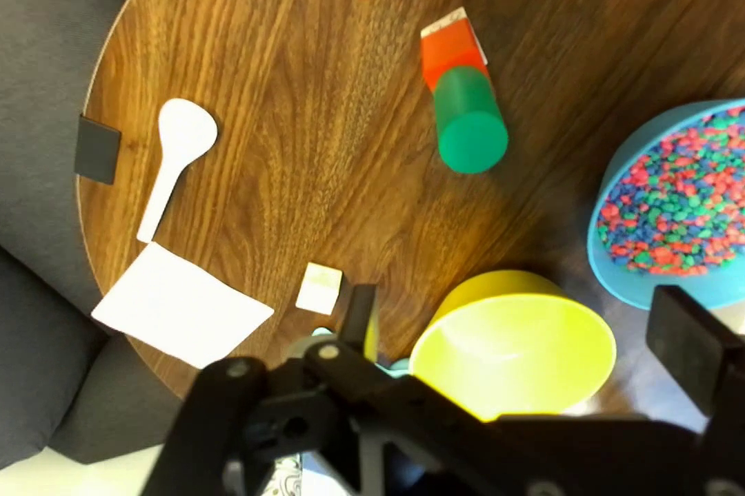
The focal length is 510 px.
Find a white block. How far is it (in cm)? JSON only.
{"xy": [322, 277], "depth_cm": 43.3}
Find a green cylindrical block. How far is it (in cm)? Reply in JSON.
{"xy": [472, 133], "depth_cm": 20.2}
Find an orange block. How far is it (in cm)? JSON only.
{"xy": [448, 45], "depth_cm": 26.4}
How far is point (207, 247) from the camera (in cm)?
43.1
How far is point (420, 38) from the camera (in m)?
0.324
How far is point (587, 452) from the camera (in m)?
0.088
